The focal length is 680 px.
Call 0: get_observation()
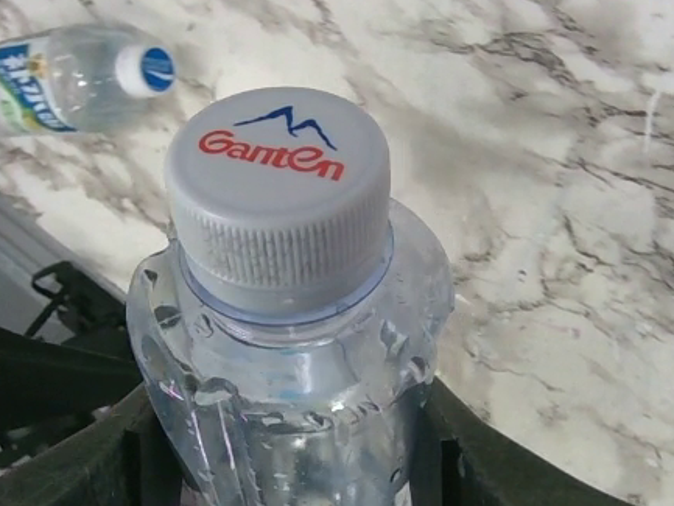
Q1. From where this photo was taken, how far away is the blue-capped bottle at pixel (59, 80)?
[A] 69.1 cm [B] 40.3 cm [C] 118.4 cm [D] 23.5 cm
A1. B

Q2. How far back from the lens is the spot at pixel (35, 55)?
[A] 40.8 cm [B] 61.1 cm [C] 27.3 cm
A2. A

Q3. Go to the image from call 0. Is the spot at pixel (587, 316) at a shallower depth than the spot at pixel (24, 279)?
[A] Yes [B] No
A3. A

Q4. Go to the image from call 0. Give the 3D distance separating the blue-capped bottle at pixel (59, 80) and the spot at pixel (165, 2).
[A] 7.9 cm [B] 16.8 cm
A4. A

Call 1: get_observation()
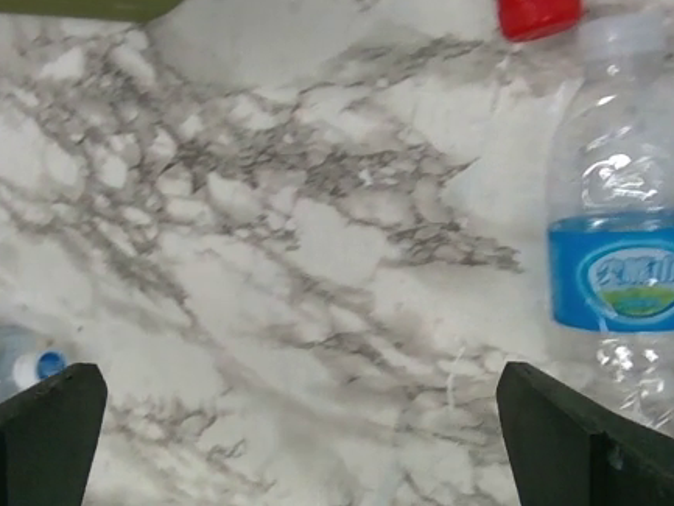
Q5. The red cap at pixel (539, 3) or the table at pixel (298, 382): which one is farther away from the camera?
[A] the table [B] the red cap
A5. A

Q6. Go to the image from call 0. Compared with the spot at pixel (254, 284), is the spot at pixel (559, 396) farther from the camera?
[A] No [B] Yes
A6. B

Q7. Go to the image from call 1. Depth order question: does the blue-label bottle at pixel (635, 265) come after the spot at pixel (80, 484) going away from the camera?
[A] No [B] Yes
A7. B

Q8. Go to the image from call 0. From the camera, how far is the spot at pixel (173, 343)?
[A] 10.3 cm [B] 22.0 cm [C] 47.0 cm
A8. A

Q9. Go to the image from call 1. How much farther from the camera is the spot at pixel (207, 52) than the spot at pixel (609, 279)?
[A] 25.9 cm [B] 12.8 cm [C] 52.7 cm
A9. B

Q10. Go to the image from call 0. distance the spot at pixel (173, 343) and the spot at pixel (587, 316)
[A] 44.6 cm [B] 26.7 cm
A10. B

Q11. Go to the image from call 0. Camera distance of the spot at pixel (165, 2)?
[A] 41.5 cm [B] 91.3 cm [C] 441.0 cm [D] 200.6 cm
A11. A

